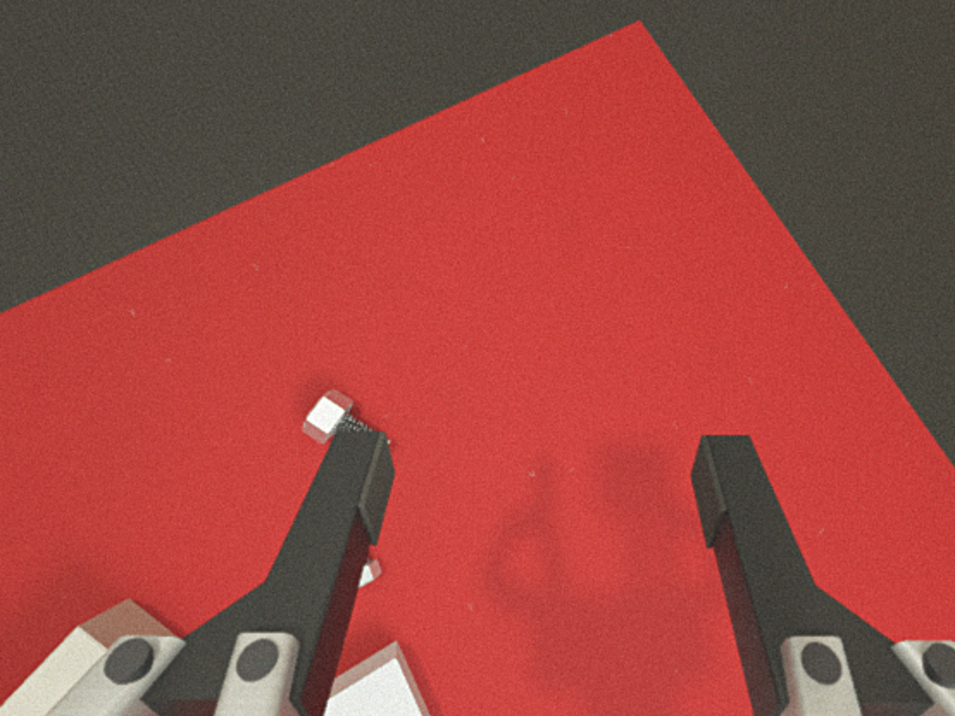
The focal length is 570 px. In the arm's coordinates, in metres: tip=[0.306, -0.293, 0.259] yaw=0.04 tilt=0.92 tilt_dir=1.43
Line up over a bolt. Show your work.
Bolt: at (331, 418)
Spot straight below the gripper: (447, 448)
Error right in the image ≈ -0.066 m
Error up in the image ≈ 0.016 m
Image right, in the arm's axes = (cos(yaw), sin(yaw)) = (cos(0.04), sin(0.04)) = (0.999, 0.040)
Image up, in the arm's axes = (-sin(yaw), cos(yaw)) = (-0.040, 0.999)
Move = error right × image right + error up × image up = -0.066 × (0.999, 0.040) + 0.016 × (-0.040, 0.999) = (-0.067, 0.013) m
Target = tip + move = (0.306, -0.293) + (-0.067, 0.013) = (0.239, -0.280) m
Length of the move = √((-0.067)² + 0.013²) = 0.068 m
Already lined up (within 0.02 m)? 0.068 ≥ 0.02, so no
